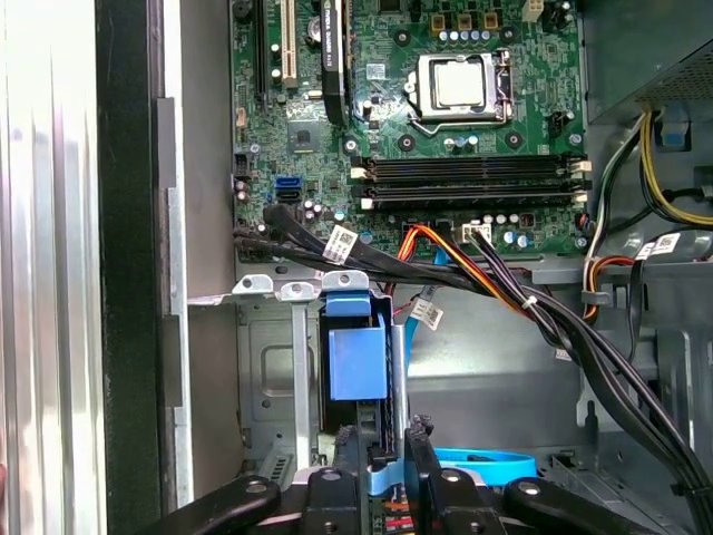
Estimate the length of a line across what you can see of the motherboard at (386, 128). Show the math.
Physical size ≈ 24.4 cm
Endpoints: (235, 128), (583, 128)
Apparent size = 583 - 235 = 348 px
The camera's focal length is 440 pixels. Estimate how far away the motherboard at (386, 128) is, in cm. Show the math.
Depth = focal length × physical size / apparent size = 440 × 24.4 / 348 = 30.9 cm
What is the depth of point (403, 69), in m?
0.308
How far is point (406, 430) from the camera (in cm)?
15.5
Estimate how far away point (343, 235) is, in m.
0.233
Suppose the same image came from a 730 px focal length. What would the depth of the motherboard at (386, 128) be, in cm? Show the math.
Depth = focal length × physical size / apparent size = 730 × 24.4 / 348 = 51.2 cm
